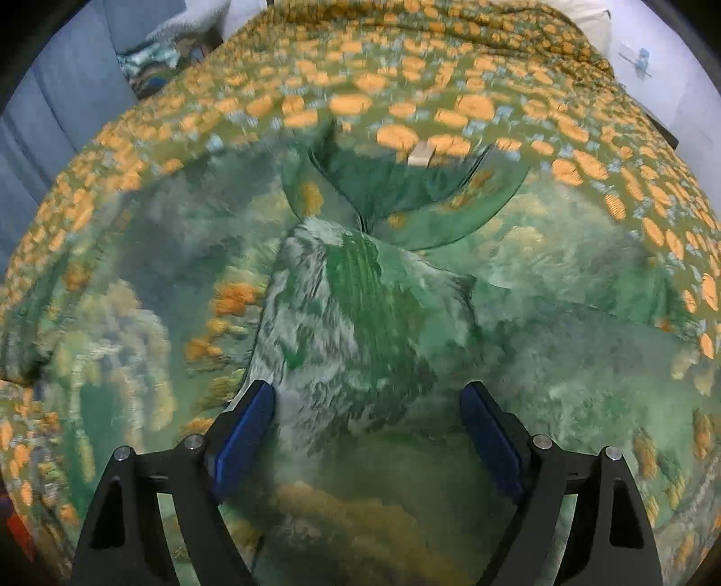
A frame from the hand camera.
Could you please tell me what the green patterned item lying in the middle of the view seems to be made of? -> Thin, soft fabric.
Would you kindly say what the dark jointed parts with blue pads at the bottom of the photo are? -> They are the two fingers of a gripper.
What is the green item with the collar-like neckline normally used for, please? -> It is a garment, normally worn on the body as clothing.
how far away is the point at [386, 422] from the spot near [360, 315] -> ~4.8 centimeters.
